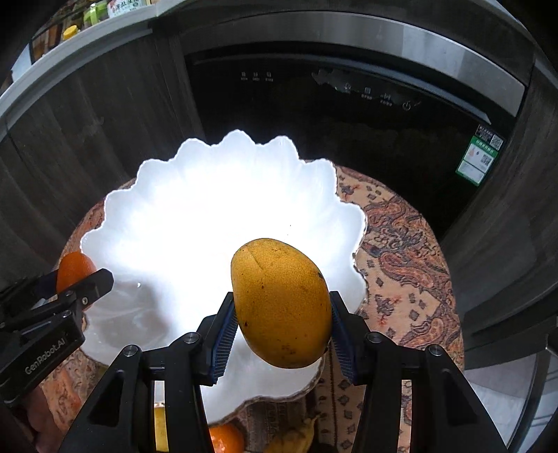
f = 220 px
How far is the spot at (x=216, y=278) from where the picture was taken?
202 mm.
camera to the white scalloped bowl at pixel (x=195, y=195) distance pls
243 mm.
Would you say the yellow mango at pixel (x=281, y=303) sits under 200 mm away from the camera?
Yep.
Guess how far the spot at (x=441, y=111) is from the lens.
174 mm.
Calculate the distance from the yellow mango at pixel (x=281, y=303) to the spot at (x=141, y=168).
246 mm.
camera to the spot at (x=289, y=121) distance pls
335 mm.
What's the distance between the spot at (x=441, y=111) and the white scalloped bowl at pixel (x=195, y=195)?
327 mm.
